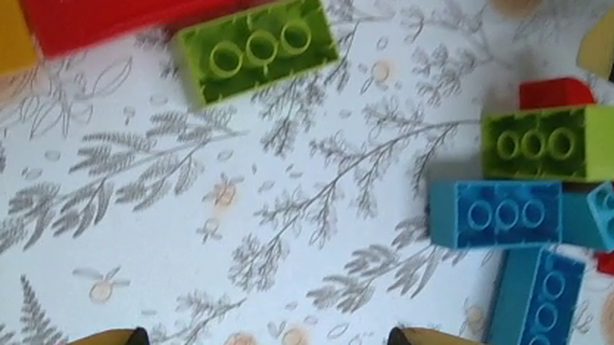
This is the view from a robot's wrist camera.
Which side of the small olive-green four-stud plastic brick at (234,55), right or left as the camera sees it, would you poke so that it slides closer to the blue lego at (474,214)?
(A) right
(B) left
B

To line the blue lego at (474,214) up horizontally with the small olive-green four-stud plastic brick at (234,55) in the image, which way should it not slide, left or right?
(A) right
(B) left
A

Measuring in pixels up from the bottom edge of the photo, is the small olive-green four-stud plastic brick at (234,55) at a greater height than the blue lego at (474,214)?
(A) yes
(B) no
A

